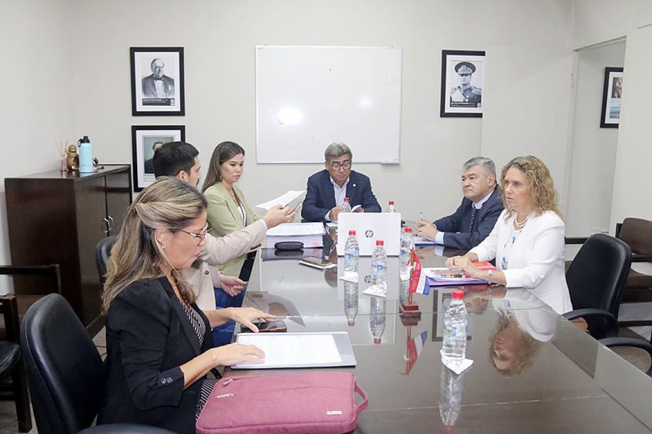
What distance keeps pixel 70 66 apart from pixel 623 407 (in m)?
4.85

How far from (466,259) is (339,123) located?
286 cm

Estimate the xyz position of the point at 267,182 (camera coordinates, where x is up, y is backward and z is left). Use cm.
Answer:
(32, -507, 53)

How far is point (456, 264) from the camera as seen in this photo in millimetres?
2439

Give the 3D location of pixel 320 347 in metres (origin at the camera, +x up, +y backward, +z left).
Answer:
(-0.39, -1.65, 0.02)

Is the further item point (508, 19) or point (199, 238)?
point (508, 19)

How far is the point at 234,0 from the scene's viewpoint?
4.82 m

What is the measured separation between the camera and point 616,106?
5.23 metres

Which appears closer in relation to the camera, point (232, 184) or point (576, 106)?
point (232, 184)

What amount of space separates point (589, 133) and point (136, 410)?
5.01 meters

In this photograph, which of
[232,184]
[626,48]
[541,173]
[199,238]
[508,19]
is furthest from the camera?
[508,19]

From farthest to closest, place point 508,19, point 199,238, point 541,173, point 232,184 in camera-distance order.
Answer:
point 508,19 > point 232,184 > point 541,173 > point 199,238

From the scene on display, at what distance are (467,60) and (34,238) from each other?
384 cm

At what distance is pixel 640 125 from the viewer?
159 inches

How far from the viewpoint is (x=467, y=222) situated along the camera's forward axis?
344cm

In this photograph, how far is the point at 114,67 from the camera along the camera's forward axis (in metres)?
4.86

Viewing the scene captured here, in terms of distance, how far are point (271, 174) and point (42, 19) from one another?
2163 mm

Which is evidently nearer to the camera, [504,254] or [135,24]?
[504,254]

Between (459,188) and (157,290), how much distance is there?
4183mm

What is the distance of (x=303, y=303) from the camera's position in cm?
209

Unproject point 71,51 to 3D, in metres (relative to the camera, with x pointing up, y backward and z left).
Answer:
(1.43, -4.79, 2.20)

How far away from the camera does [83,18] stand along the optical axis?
4773 millimetres

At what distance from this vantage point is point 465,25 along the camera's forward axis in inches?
198
